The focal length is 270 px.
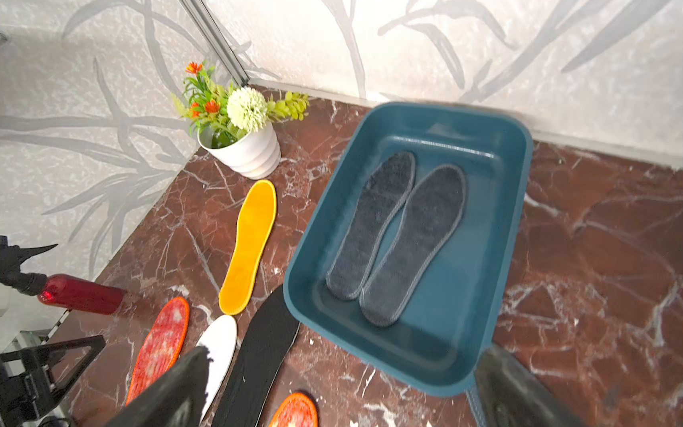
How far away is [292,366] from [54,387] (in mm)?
256

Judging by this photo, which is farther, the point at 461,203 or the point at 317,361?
the point at 461,203

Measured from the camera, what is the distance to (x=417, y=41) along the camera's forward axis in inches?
17.15

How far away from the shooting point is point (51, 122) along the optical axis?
1.614ft

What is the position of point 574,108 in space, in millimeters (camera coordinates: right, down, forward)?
(346, -146, 396)

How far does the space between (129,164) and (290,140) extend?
379 mm

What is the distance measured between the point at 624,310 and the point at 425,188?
0.862 ft

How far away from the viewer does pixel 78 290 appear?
45.9 cm

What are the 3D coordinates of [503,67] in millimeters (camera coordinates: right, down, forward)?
(245, -206, 401)

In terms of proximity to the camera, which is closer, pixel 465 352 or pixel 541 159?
pixel 465 352

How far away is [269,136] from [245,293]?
261mm

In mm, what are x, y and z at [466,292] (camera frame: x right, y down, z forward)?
(164, 97, 359)

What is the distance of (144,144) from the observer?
0.629 meters

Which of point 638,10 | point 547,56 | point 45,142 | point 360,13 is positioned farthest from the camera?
point 45,142

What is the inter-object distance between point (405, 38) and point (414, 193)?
0.242 meters

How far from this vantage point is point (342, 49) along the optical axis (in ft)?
1.710

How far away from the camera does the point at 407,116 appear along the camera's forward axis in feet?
1.464

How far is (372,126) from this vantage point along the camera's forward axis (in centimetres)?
46.1

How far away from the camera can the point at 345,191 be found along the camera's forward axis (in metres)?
0.443

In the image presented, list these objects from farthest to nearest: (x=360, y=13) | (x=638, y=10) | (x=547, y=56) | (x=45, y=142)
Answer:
(x=45, y=142) → (x=360, y=13) → (x=547, y=56) → (x=638, y=10)

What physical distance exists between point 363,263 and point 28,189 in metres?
0.632

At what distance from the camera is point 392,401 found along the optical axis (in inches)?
13.24

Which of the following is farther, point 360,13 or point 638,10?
point 360,13
